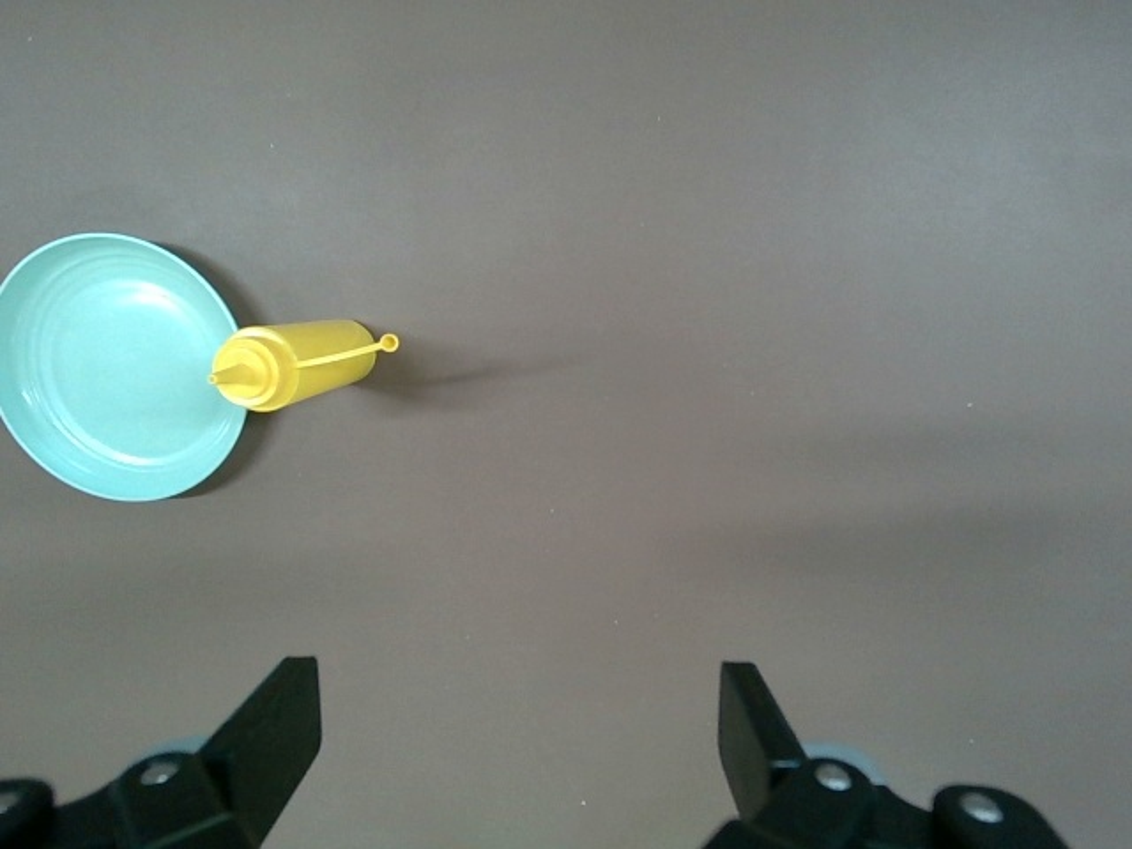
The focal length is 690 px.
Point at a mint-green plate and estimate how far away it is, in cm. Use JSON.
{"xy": [112, 328], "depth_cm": 51.4}
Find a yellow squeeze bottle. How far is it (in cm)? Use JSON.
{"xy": [273, 367], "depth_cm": 37.6}
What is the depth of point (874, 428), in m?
0.510
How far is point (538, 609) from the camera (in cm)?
54.8
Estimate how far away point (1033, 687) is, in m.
0.544
